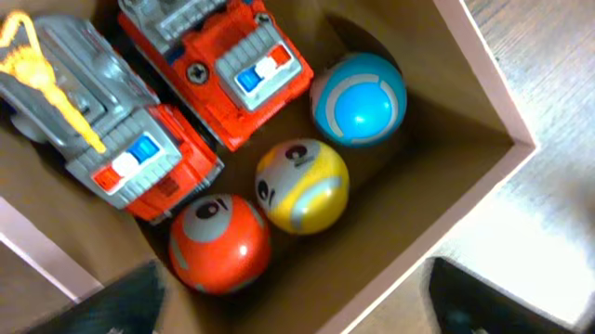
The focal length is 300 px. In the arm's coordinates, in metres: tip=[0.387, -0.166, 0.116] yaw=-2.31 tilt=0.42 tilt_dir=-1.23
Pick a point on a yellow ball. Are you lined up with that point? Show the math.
Yellow ball: pixel (302, 175)
Spot straight below the gripper: (268, 214)
Error right in the picture ≈ 0.018 m
Error up in the picture ≈ 0.023 m
Picture right, in the arm's axes = (cos(yaw), sin(yaw)) = (cos(-2.31), sin(-2.31)) = (-0.674, -0.739)
Picture up, in the arm's axes = (-sin(yaw), cos(yaw)) = (0.739, -0.674)
Move = error right * picture right + error up * picture up = 0.018 * (-0.674, -0.739) + 0.023 * (0.739, -0.674) = (0.005, -0.029) m
Goal = tip + move = (0.387, -0.166) + (0.005, -0.029) = (0.392, -0.195) m
Length of the move = sqrt(0.005^2 + (-0.029)^2) = 0.029 m
Lined up (within 0.02 m)? 0.029 >= 0.02, so no
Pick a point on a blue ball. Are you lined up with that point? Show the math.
Blue ball: pixel (358, 93)
Spot straight below the gripper: (268, 214)
Error right in the picture ≈ 0.048 m
Error up in the picture ≈ 0.069 m
Picture right, in the arm's axes = (cos(yaw), sin(yaw)) = (cos(-2.31), sin(-2.31)) = (-0.674, -0.739)
Picture up, in the arm's axes = (-sin(yaw), cos(yaw)) = (0.739, -0.674)
Move = error right * picture right + error up * picture up = 0.048 * (-0.674, -0.739) + 0.069 * (0.739, -0.674) = (0.019, -0.082) m
Goal = tip + move = (0.387, -0.166) + (0.019, -0.082) = (0.406, -0.248) m
Length of the move = sqrt(0.019^2 + (-0.082)^2) = 0.084 m
Lined up (within 0.02 m)? 0.084 >= 0.02, so no
